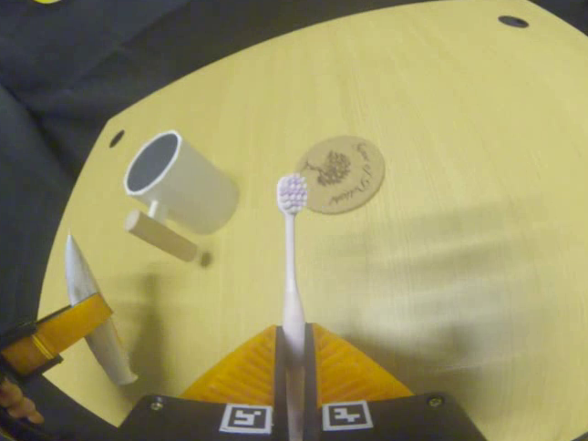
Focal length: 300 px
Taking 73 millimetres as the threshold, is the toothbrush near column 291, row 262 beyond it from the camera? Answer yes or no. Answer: yes
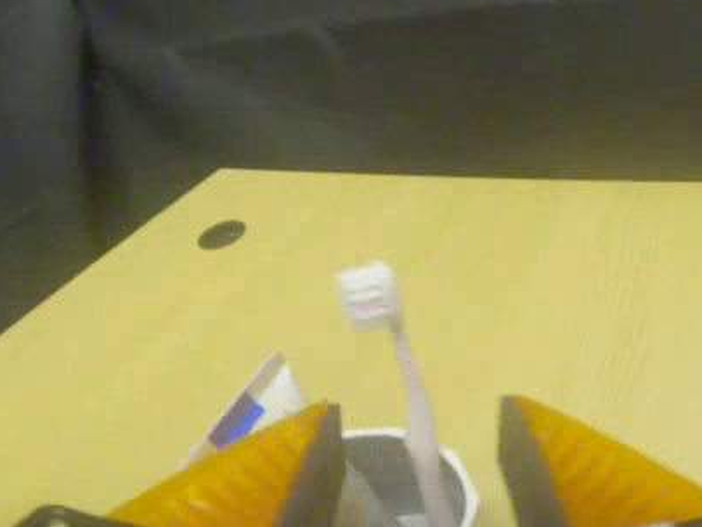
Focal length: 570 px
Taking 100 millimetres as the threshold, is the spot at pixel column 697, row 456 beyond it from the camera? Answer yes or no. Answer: yes
